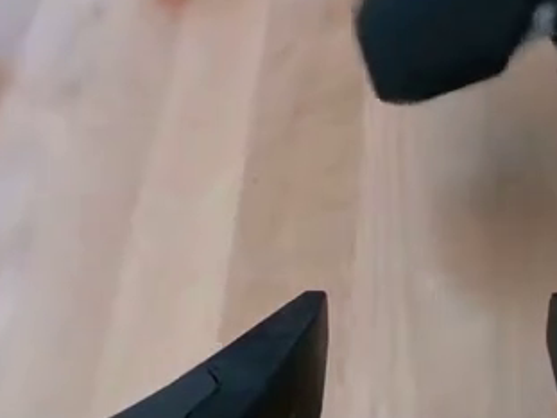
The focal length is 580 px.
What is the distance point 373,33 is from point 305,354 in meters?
0.073

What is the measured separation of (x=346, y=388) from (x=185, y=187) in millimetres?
107

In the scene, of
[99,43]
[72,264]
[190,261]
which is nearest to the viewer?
[190,261]

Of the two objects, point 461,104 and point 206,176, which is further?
point 206,176

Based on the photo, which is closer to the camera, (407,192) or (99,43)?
(407,192)

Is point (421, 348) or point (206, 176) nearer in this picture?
point (421, 348)

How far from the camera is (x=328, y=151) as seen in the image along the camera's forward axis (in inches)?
8.79

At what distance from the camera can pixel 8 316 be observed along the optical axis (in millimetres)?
248

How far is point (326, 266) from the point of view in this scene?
0.202 metres

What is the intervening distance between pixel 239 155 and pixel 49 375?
107 mm

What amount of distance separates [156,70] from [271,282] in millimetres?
127

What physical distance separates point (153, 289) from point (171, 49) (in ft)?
0.392

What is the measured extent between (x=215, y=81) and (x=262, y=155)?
4.9 cm

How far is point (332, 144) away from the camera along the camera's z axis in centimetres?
22.4

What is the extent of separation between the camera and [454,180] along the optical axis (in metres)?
0.197

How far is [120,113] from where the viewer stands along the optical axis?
0.910ft

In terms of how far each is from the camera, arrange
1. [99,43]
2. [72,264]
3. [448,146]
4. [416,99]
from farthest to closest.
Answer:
[99,43] > [72,264] > [448,146] > [416,99]

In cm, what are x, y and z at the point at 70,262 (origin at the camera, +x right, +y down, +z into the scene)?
(-8.1, 2.2, 24.8)

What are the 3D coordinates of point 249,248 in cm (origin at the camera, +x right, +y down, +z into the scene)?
(-1.0, 1.5, 21.7)

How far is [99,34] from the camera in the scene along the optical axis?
310 mm

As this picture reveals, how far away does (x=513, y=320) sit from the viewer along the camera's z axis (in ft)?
0.550

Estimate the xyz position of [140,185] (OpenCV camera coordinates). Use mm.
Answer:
(-55, -9, 253)

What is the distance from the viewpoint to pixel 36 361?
0.761 feet
